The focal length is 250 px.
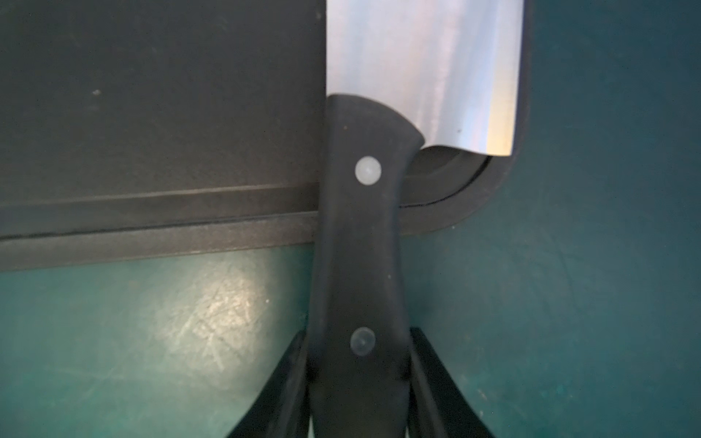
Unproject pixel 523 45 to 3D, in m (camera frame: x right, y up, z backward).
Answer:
(0.067, 0.060, -0.093)

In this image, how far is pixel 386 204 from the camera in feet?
0.232

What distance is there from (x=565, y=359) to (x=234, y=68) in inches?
6.93

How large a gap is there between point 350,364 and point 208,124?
84 millimetres

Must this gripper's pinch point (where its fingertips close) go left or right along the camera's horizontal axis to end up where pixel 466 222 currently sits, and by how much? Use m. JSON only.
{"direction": "right", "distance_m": 0.043}

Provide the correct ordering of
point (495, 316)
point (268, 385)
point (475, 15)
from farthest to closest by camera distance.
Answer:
point (495, 316) → point (475, 15) → point (268, 385)

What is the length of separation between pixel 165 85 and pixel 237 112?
0.077 ft

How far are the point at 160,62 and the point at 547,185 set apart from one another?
0.489 feet

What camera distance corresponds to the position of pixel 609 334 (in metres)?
0.112

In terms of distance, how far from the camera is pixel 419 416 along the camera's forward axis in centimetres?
6.5

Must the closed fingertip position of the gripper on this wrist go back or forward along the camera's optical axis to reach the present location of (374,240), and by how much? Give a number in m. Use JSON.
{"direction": "back", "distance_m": 0.025}

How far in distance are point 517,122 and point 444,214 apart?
4.5 cm

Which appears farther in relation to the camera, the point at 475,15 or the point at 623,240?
the point at 623,240

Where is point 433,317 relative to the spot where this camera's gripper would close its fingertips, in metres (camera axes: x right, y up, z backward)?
(0.030, 0.012, -0.007)

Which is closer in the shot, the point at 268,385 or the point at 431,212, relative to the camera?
the point at 268,385

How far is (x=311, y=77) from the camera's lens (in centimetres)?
8.6

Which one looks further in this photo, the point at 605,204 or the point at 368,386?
the point at 605,204

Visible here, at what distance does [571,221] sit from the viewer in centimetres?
10.4

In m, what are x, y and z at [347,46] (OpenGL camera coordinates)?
(0.000, 0.050, -0.078)

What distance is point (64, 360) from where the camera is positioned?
0.087 meters

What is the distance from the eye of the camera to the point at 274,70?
8.4 centimetres

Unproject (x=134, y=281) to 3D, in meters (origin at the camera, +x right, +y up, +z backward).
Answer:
(-0.075, -0.022, -0.087)

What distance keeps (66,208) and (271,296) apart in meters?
0.072

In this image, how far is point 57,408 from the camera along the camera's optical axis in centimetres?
8.8

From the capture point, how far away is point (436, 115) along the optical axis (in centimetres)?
8.2

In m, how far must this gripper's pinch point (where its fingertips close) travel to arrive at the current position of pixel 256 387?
0.043

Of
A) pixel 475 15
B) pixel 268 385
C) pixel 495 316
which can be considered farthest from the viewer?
pixel 495 316
